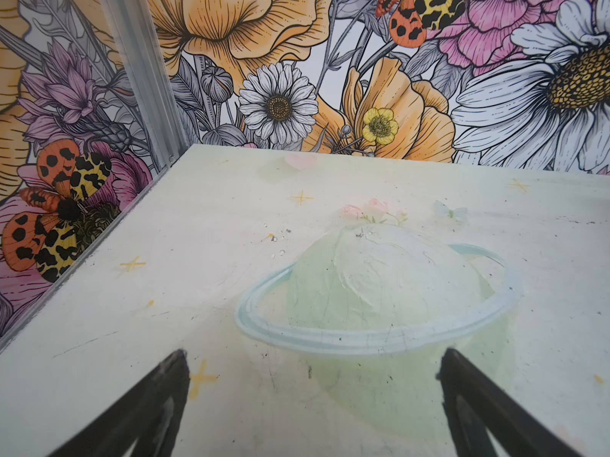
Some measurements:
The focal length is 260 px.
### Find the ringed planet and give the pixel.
(375, 301)

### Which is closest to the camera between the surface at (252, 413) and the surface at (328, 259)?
Should be the surface at (252, 413).

